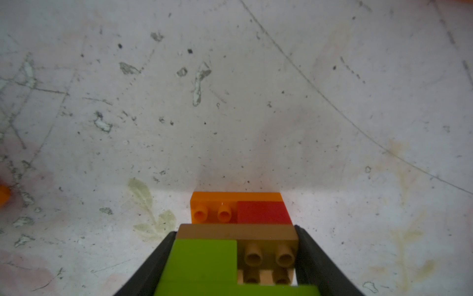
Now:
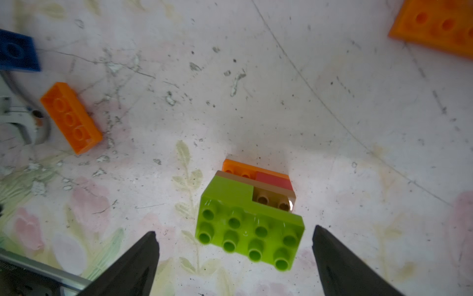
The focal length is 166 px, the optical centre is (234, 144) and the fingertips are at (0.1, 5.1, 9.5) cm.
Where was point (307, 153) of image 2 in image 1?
[310, 166]
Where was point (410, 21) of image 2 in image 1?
out of view
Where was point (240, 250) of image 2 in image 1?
out of view
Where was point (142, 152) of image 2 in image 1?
[80, 203]
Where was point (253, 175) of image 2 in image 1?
[235, 210]
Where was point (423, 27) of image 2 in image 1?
out of view
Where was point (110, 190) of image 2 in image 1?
[48, 259]
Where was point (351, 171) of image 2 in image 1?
[365, 177]
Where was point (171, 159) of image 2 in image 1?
[126, 205]
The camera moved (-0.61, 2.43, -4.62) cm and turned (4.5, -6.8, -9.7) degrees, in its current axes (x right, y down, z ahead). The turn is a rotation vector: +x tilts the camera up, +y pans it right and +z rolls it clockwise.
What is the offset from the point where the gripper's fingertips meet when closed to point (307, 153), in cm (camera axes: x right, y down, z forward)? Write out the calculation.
Same point in image 1: (310, 166)
Lens distortion: small
With the camera's turn undone = (310, 166) rotated by (-4.5, 6.8, 9.7) degrees = (330, 197)
Parallax in y = 197 − 153 = 44 px
Pixels from centre = 197 − 144 = 53 px
Depth = (focal length × move down − pixels from centre × move ahead) / parallax = (166 × 2.43 − 53 × (-4.62)) / 44 = (403.38 − (-244.86)) / 44 = 648.24 / 44 = 14.7 cm
Right of the camera = (x − centre x) × depth / focal length = (307 − 234) × 14.7 / 166 = 6.5 cm
Down from the camera = (y − centre y) × depth / focal length = (153 − 144) × 14.7 / 166 = 0.8 cm
From the fingertips = (right, down, depth) − fingertips = (6.5, 0.8, 14.7) − (0.1, 5.1, 9.5) = (6.4, -4.3, 5.2) cm
Between the fingers? no
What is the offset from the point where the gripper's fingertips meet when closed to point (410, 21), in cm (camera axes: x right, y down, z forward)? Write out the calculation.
Same point in image 1: out of view, so can't triangulate
Depth ≈ 11.2 cm
Right of the camera ≈ 12.0 cm
Down from the camera ≈ -7.8 cm
From the fingertips = (right, down, depth) − fingertips = (12.0, -7.8, 11.2) − (0.1, 5.1, 9.5) = (11.9, -12.9, 1.7) cm
Between the fingers? no
